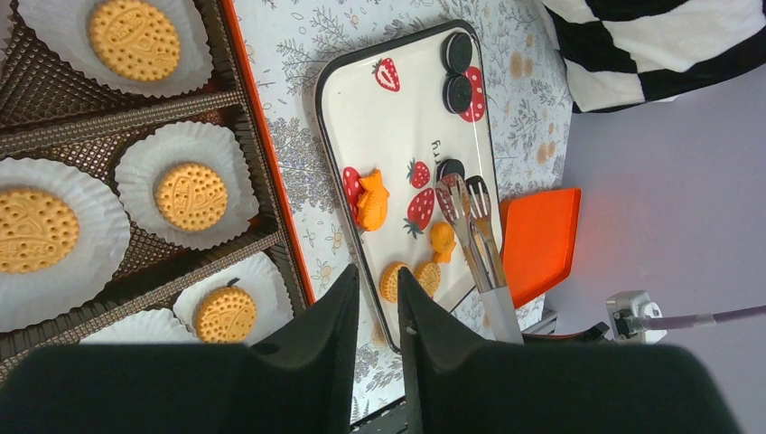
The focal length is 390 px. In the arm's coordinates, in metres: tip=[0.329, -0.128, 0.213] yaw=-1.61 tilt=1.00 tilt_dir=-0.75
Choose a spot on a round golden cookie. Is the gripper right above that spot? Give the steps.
Round golden cookie: pixel (38, 221)
Where the gripper would land: (195, 213)
Gap right in the image: about -0.085 m
Gap up in the image: about 0.005 m, ignoring height (the point only appears below the landing spot because of the viewpoint)
Image right, in the arm's axes = (cos(yaw), sin(yaw)) = (cos(-1.61), sin(-1.61)) = (-0.039, -0.999)
Image up, in the arm's axes = (-sin(yaw), cos(yaw)) = (0.999, -0.039)
Move = gap right * image right + gap up * image up = -0.085 * (-0.039, -0.999) + 0.005 * (0.999, -0.039) = (0.008, 0.085) m
New position = tip + move = (0.329, -0.128) + (0.008, 0.085) = (0.337, -0.043) m
Distance to move = sqrt(0.008^2 + 0.085^2) = 0.085 m
Lined up (within 0.02 m)? 0.085 >= 0.02, so no
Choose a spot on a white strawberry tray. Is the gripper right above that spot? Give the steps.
White strawberry tray: pixel (392, 131)
Where the gripper would land: (195, 213)
Gap right in the image: about 0.215 m
Gap up in the image: about 0.064 m
Image right, in the arm's axes = (cos(yaw), sin(yaw)) = (cos(-1.61), sin(-1.61)) = (-0.039, -0.999)
Image up, in the arm's axes = (-sin(yaw), cos(yaw)) = (0.999, -0.039)
Move = gap right * image right + gap up * image up = 0.215 * (-0.039, -0.999) + 0.064 * (0.999, -0.039) = (0.056, -0.217) m
New position = tip + move = (0.329, -0.128) + (0.056, -0.217) = (0.385, -0.345) m
Distance to move = sqrt(0.056^2 + (-0.217)^2) = 0.224 m
Lined up (within 0.02 m)? 0.224 >= 0.02, so no
